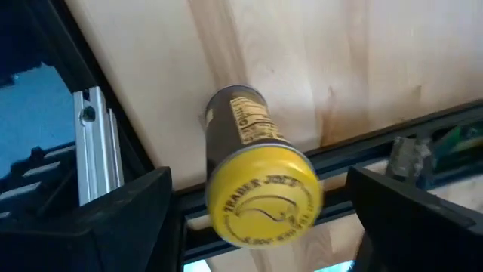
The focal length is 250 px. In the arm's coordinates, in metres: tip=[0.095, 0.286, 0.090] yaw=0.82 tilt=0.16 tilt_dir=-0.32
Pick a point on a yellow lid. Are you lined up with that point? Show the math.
Yellow lid: at (259, 192)
Spot straight below the gripper: (262, 178)
Offset right in the image ≈ -0.003 m
Offset up in the image ≈ 0.005 m (measured in the arm's xy plane; from this camera angle, the point appears below the landing spot)
Image right, in the arm's axes = (cos(yaw), sin(yaw)) = (cos(0.82), sin(0.82)) = (0.682, 0.731)
Image up, in the arm's axes = (-sin(yaw), cos(yaw)) = (-0.731, 0.682)
Move = offset right * image right + offset up * image up = -0.003 * (0.682, 0.731) + 0.005 * (-0.731, 0.682) = (-0.006, 0.001) m
Target = tip + move = (0.095, 0.286) + (-0.006, 0.001) = (0.089, 0.287) m
Length of the move = sqrt((-0.006)^2 + 0.001^2) = 0.006 m
Lined up (within 0.02 m)? 0.006 < 0.02, so yes
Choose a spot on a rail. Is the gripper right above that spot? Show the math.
Rail: at (99, 143)
Spot straight below the gripper: (262, 178)
Offset right in the image ≈ -0.099 m
Offset up in the image ≈ -0.013 m (measured in the arm's xy plane; from this camera angle, the point appears above the landing spot)
Image right, in the arm's axes = (cos(yaw), sin(yaw)) = (cos(0.82), sin(0.82)) = (0.682, 0.731)
Image up, in the arm's axes = (-sin(yaw), cos(yaw)) = (-0.731, 0.682)
Move = offset right * image right + offset up * image up = -0.099 * (0.682, 0.731) + (-0.013) * (-0.731, 0.682) = (-0.058, -0.081) m
Target = tip + move = (0.095, 0.286) + (-0.058, -0.081) = (0.037, 0.205) m
Length of the move = sqrt((-0.058)^2 + (-0.081)^2) = 0.100 m
Lined up (within 0.02 m)? 0.100 >= 0.02, so no
